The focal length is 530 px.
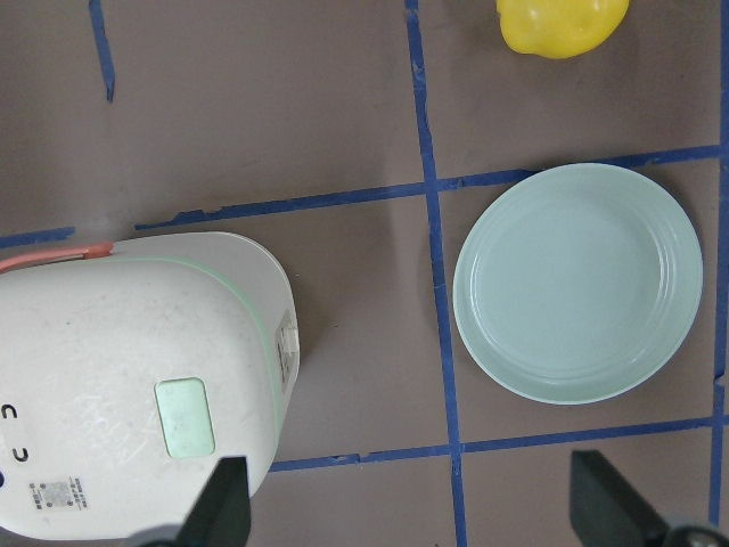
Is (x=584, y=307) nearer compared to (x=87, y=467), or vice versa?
(x=87, y=467)

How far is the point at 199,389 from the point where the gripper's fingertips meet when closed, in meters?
0.154

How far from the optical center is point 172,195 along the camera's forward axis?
1.432ft

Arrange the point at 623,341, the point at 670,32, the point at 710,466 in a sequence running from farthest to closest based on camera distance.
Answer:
the point at 710,466, the point at 623,341, the point at 670,32

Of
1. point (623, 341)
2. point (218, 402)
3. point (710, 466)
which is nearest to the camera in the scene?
point (218, 402)

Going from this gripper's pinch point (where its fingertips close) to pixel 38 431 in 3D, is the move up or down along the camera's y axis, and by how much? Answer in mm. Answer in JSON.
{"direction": "down", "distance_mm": 26}

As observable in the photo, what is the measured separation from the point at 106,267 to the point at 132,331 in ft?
0.125

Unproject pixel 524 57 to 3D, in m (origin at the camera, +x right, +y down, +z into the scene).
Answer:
(0.119, -0.165, 0.408)

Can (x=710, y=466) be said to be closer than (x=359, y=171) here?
No

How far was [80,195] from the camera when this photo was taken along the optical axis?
0.438 m

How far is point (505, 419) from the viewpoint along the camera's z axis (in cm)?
47.6

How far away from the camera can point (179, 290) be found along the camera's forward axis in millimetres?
272

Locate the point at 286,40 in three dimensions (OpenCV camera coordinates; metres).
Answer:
(-0.066, -0.178, 0.409)

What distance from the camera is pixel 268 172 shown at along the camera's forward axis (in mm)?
431

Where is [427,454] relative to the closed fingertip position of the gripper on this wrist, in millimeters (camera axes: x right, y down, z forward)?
(41, 110, 325)

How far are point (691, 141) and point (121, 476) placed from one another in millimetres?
468

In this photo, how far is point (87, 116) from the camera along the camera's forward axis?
1.391 feet

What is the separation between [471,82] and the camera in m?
0.413

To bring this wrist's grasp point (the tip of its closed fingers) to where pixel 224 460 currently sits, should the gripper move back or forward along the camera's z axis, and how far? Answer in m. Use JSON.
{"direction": "back", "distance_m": 0.019}

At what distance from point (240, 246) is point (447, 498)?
306mm

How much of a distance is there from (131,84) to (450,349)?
0.342 metres

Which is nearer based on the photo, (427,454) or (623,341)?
(623,341)

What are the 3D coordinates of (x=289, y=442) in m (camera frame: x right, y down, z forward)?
(-0.075, 0.159, 0.485)

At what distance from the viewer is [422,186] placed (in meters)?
0.432

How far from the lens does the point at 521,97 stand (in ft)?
1.361

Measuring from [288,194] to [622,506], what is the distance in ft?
1.182

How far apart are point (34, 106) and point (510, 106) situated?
382 millimetres
